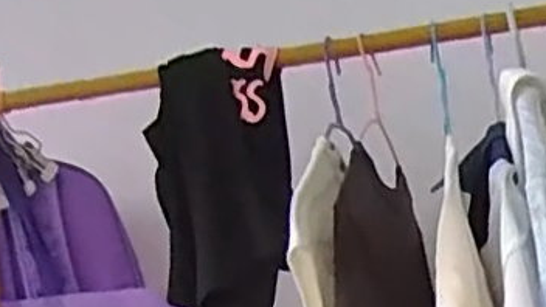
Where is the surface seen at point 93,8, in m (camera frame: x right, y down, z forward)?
(-0.232, -0.187, 1.142)

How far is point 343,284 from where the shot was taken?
68.3cm

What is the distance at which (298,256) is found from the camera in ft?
2.168

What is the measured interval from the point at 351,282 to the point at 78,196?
41.9cm

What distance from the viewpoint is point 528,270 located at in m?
0.660

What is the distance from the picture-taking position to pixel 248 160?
2.891 feet

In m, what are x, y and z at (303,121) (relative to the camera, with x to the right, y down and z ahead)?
(0.030, -0.032, 0.891)

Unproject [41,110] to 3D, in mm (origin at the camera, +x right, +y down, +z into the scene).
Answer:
(-262, -48, 990)

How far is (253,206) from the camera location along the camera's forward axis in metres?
0.866

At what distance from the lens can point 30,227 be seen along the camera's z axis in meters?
0.967

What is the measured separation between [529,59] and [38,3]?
23.43 inches

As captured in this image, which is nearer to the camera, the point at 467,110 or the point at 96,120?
the point at 467,110

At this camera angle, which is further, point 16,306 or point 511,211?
point 16,306

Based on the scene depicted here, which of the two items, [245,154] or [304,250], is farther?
[245,154]

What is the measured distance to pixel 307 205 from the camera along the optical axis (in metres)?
0.675

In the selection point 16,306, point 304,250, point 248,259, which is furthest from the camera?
point 16,306

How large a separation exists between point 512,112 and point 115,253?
499 mm

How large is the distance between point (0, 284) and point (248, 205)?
0.295 metres

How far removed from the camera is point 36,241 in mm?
972

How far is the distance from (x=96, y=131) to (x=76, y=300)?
0.615 feet

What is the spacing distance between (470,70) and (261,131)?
0.212 metres

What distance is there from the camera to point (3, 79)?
1027 mm

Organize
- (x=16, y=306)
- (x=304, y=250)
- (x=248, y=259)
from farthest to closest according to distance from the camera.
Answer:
1. (x=16, y=306)
2. (x=248, y=259)
3. (x=304, y=250)
